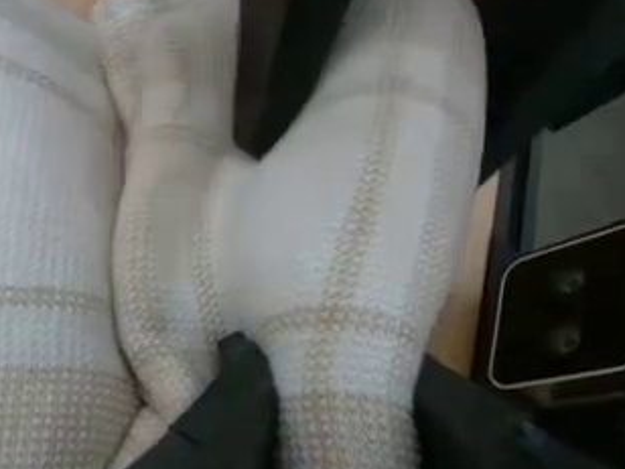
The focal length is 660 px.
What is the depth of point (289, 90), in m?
0.109
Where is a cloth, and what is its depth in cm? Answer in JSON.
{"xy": [293, 248], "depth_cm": 9.8}
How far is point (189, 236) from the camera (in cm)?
11.7
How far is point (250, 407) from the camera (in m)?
0.079
